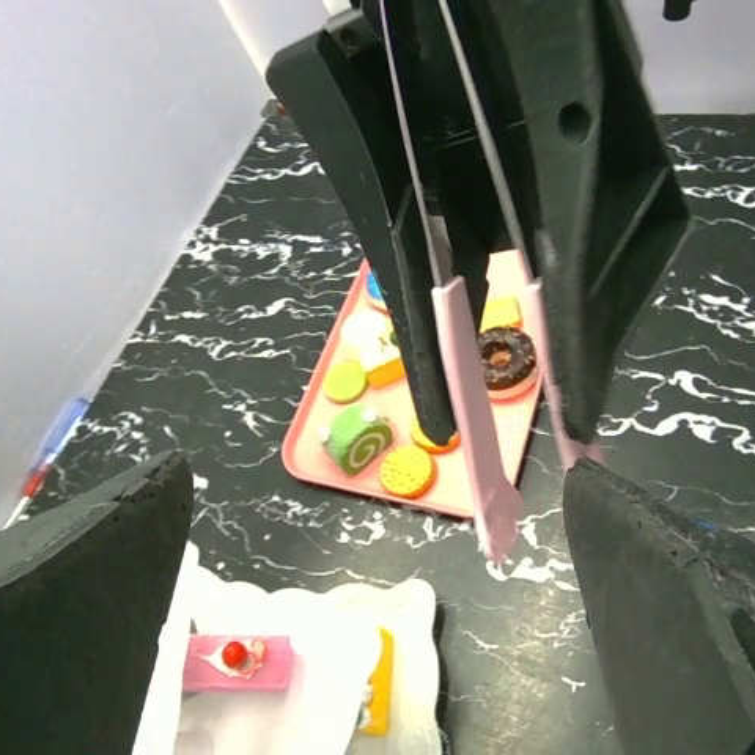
Question: Panning which way, left or right, would bring the pink cherry cake at (238, 661) through the centre of the view before it exits?
Answer: left

Question: If the green roll at (359, 439) tows the pink cherry cake at (238, 661) behind it, which way is the pair heading in the image, left or right?
Answer: right

Question: First claim: the green roll at (359, 439) is nearer the camera than the pink cherry cake at (238, 661). Second claim: the pink cherry cake at (238, 661) is nearer the camera than the green roll at (359, 439). Which is false, the second claim or the first claim?
Answer: the first claim

Question: Would the pink cherry cake at (238, 661) take up more of the picture if it were relocated to the green roll at (359, 439)'s position?
Answer: no

